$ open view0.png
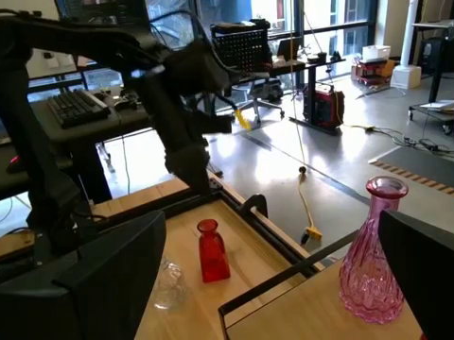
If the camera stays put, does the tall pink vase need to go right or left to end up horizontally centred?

left

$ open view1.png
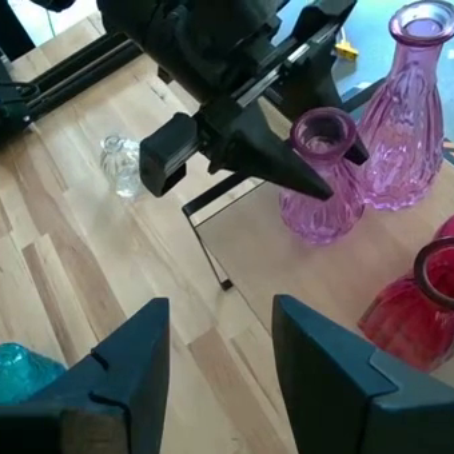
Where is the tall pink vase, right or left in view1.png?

right

